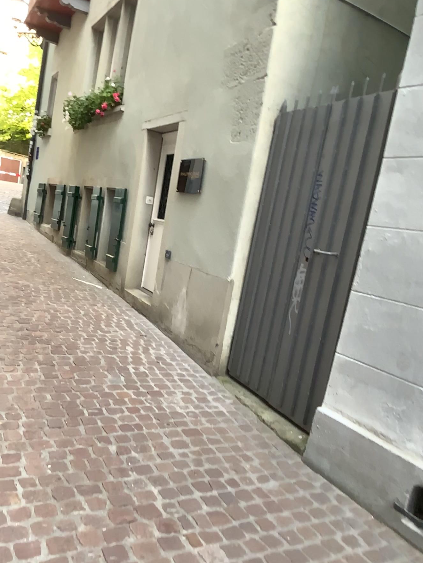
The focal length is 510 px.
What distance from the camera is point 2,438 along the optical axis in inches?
98.0

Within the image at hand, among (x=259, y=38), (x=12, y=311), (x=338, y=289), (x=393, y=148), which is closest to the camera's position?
(x=393, y=148)

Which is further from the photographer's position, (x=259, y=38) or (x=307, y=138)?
(x=259, y=38)

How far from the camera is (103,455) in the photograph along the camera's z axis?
2522mm

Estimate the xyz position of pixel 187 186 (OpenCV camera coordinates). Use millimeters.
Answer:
(-219, -863, 4613)

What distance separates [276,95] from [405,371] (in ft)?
7.44

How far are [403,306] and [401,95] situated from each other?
1061mm

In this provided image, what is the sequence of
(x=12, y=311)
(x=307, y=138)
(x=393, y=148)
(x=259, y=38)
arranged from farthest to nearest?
(x=12, y=311) > (x=259, y=38) > (x=307, y=138) > (x=393, y=148)

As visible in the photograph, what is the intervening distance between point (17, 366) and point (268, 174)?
2.24 meters

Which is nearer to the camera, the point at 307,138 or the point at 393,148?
the point at 393,148

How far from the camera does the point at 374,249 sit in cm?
264

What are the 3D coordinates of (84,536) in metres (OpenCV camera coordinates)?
(-0.48, 0.97, 1.93)

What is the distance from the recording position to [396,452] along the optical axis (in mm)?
2404

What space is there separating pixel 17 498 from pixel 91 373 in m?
1.47

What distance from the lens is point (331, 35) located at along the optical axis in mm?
3897

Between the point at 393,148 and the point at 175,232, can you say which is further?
the point at 175,232

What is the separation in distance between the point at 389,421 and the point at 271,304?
4.22 feet

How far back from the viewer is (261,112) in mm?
3725

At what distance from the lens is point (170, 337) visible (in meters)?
4.76

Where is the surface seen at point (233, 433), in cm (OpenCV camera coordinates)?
(13, 91, 303)

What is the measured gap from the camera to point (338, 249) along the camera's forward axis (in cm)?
303

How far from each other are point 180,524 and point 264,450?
0.90 meters

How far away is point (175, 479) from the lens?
244 cm
